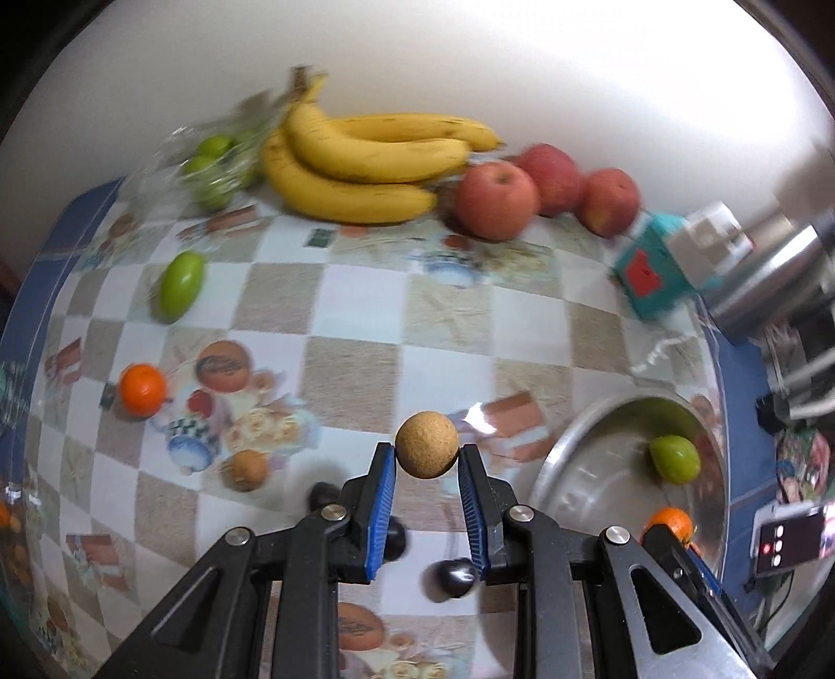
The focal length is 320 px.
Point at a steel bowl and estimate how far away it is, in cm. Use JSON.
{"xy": [598, 479], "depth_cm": 20.8}
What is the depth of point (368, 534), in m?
0.074
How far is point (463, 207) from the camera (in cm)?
24.2
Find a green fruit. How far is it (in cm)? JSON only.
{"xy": [181, 283], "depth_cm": 19.0}
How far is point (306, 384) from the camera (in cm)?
20.7
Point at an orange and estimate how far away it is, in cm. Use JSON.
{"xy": [677, 519], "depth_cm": 12.2}
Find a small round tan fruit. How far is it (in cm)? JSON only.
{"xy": [427, 437], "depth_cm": 11.7}
